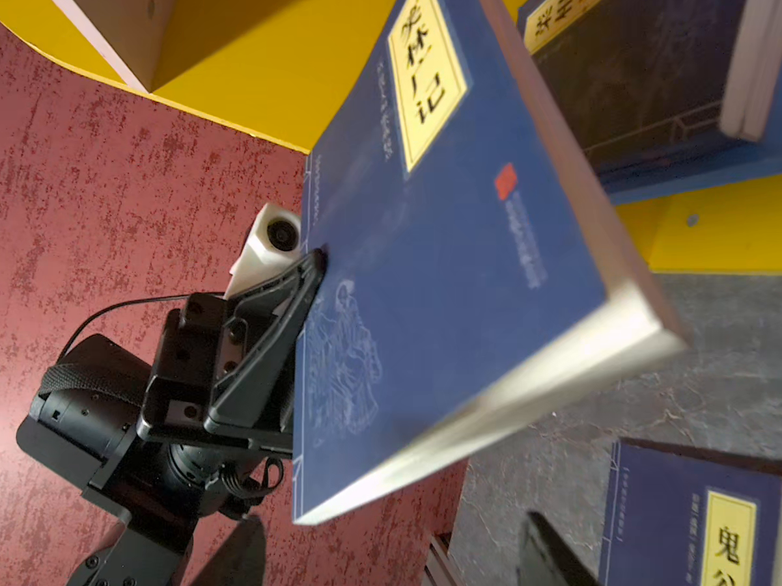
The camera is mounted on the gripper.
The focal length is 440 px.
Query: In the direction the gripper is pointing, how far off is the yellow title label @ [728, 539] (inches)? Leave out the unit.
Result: 3.9
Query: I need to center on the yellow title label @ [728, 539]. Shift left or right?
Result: right
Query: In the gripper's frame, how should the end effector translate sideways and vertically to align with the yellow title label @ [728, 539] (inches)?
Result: 7.8 to the right, 5.6 down
